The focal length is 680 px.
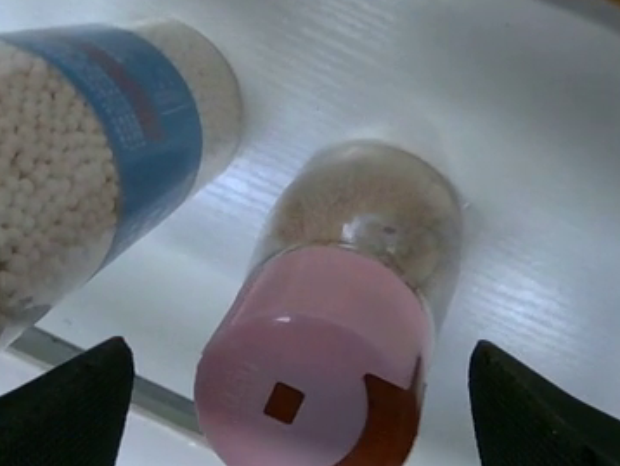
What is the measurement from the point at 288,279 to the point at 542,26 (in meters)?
0.12

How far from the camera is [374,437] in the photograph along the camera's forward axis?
0.13 meters

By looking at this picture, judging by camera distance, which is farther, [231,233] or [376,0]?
[231,233]

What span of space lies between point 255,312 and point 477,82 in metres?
0.11

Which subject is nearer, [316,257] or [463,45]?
[316,257]

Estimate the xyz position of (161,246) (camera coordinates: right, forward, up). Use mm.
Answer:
(-54, 250, -5)

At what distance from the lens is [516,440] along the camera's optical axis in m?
0.11

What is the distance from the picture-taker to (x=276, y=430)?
5.37 inches

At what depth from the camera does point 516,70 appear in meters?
0.20

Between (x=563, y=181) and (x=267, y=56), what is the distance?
0.332ft

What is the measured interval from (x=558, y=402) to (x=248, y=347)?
5.9 cm

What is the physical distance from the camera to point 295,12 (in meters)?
0.21

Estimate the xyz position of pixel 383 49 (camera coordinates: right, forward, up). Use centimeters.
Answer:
(2.3, 21.0, 5.6)

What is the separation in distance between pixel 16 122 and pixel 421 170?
0.12 meters

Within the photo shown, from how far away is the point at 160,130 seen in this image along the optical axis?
0.541 ft

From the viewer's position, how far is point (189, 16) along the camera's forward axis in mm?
219

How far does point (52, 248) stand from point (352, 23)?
0.12 meters

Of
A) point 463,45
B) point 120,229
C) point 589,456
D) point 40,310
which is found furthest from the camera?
point 463,45

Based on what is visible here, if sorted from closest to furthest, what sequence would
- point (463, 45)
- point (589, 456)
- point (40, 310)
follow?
point (589, 456) < point (40, 310) < point (463, 45)

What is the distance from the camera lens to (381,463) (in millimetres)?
134

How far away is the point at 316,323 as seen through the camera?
12.8cm

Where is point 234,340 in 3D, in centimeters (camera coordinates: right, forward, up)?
(-1.5, 13.4, -2.1)

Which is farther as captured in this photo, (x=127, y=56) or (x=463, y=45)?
(x=463, y=45)
